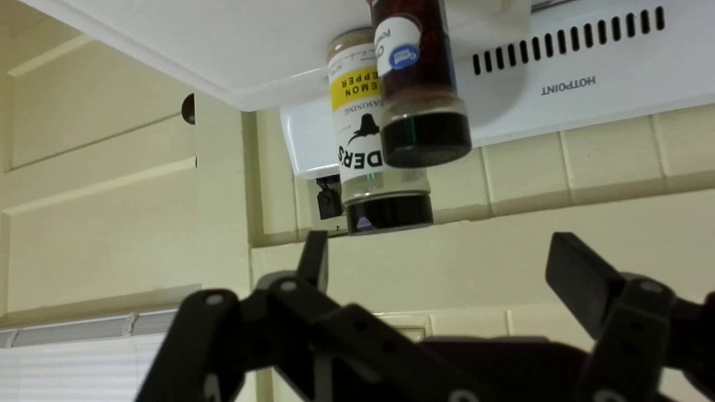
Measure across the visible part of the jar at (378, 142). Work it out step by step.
True size ≈ 15.0 cm
Edge pixels: (364, 28), (390, 230)
Size in pixels = √((390 − 364)² + (230 − 28)²) = 204 px
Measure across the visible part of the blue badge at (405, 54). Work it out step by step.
True size ≈ 1.6 cm
Edge pixels: (390, 62), (418, 49)
Size in pixels = √((418 − 390)² + (62 − 49)²) = 31 px
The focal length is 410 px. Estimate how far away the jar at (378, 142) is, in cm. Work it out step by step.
Distance = focal length × true size / size in pixels = 410 × 15.0 / 204 = 30.1 cm
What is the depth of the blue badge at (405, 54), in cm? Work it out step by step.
Distance = focal length × true size / size in pixels = 410 × 1.6 / 31 = 21.2 cm
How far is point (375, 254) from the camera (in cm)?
48.1
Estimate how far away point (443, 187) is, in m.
0.48
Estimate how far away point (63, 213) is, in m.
0.94
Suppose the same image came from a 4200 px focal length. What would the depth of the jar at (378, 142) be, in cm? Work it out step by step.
Distance = focal length × true size / size in pixels = 4200 × 15.0 / 204 = 308.8 cm
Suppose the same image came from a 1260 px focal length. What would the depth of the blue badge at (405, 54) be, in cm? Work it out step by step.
Distance = focal length × true size / size in pixels = 1260 × 1.6 / 31 = 65.0 cm
